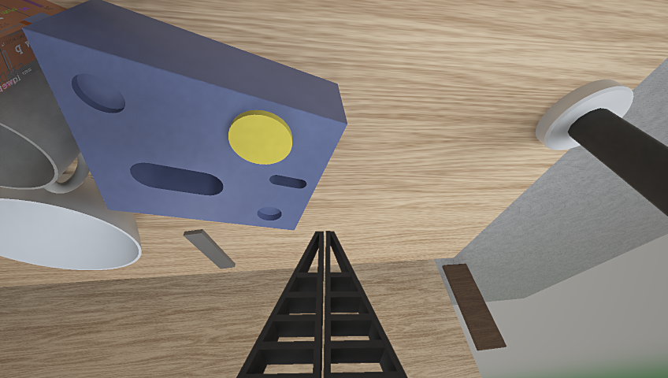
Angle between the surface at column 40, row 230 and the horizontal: 61 deg
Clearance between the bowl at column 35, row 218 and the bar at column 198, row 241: 7 cm
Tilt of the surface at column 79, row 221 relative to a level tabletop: 59 deg
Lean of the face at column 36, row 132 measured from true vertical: 0 deg
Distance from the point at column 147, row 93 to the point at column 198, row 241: 33 cm
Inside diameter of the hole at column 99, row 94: 3 cm
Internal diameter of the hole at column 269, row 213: 3 cm
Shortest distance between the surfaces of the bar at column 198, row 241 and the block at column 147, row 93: 14 cm
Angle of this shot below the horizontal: 41 deg
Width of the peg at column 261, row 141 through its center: 5 cm
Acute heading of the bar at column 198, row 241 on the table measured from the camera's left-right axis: 86 deg
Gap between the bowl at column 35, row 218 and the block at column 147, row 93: 3 cm
